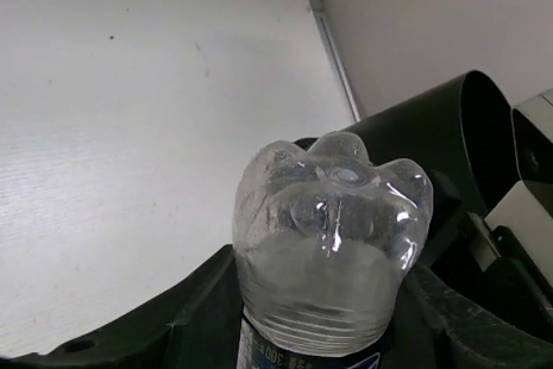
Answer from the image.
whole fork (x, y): whole fork not visible
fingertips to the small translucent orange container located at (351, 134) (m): not found
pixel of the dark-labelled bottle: (330, 236)
